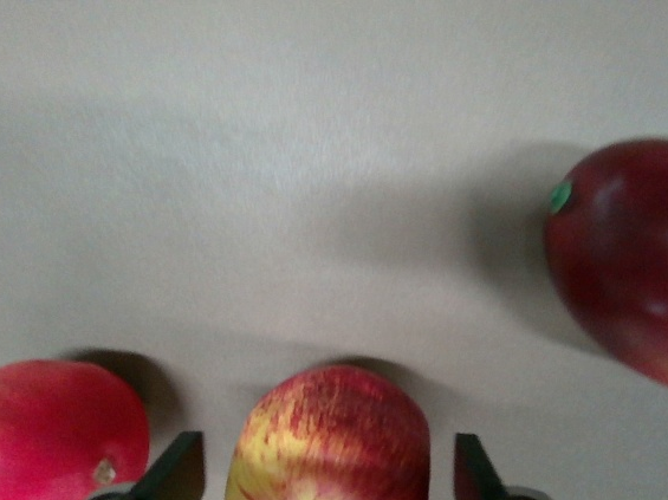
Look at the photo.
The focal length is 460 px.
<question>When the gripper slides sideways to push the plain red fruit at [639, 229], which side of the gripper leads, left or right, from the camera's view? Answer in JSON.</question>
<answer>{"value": "right"}</answer>
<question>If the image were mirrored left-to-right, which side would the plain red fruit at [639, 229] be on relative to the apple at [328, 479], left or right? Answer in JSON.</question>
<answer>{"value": "left"}</answer>
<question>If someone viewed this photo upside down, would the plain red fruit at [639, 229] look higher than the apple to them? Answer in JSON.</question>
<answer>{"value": "no"}</answer>
